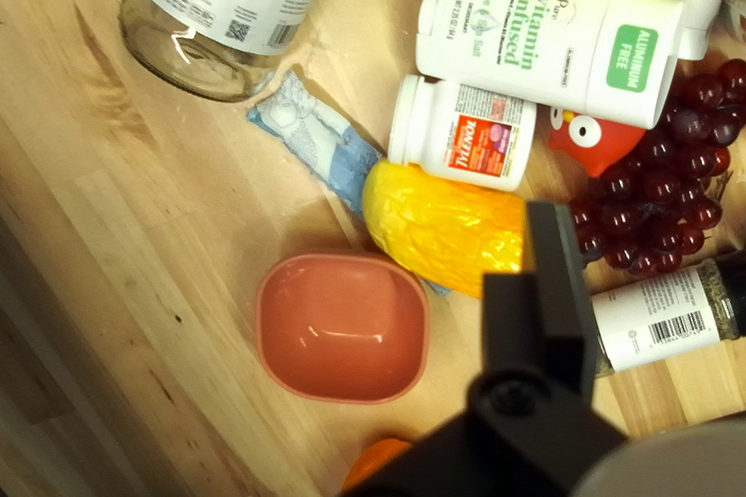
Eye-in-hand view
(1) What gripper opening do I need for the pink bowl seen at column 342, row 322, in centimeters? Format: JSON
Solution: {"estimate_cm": 9.5}
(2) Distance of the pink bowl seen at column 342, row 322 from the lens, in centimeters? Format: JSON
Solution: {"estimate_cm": 48.9}
